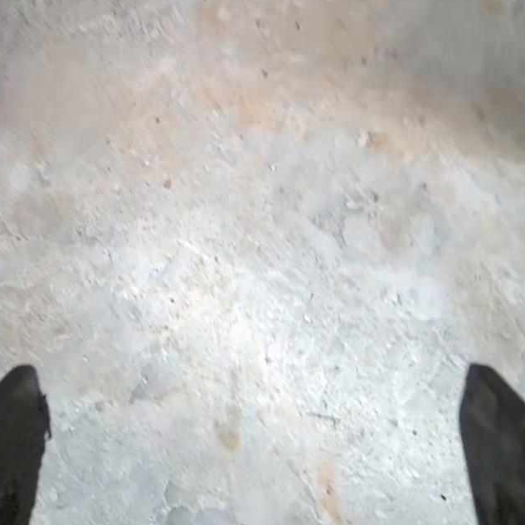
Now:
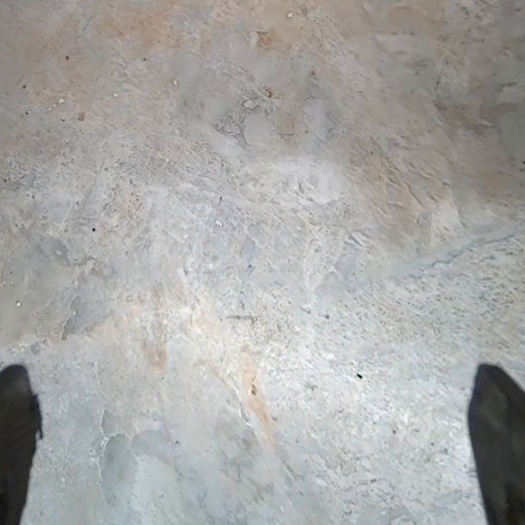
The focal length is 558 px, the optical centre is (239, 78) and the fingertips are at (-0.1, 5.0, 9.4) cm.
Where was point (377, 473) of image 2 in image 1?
out of view
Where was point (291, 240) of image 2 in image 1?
[384, 350]
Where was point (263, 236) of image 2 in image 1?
[354, 340]
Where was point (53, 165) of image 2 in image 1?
[133, 227]
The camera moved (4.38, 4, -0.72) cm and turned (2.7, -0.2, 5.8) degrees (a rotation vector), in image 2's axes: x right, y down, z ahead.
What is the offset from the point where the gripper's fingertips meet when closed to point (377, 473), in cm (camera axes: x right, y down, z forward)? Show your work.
Same point in image 1: out of view, so can't triangulate
Depth by eye ~ 19.0 cm
Right of the camera ~ 4.8 cm
Down from the camera ~ 12.5 cm
From the fingertips = (right, down, depth) - fingertips = (4.8, 12.5, 19.0) - (-0.1, 5.0, 9.4) = (4.9, 7.5, 9.6) cm
Between the fingers? no
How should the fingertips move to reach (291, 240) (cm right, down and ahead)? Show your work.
Same point in image 1: (384, 350)
Lens distortion: small
Corrected for the turn = (384, 350) rotated by (-2.7, 0.2, -5.8) degrees = (418, 367)
Shift in x = 418 - 291 = 127 px
Pixels from centre = 418 - 239 = 179 px
Depth = (focal length * move right - pixels from centre * move ahead) / shift = (558 * 4.38 - 179 * (-0.72)) / 127 = (2444.04 - (-128.88)) / 127 = 2572.92 / 127 = 20.3 cm
Right of the camera ~ 1.9 cm
Down from the camera ~ 5.5 cm
From the fingertips = (right, down, depth) - fingertips = (1.9, 5.5, 20.3) - (-0.1, 5.0, 9.4) = (2.0, 0.5, 10.9) cm
Between the fingers? no
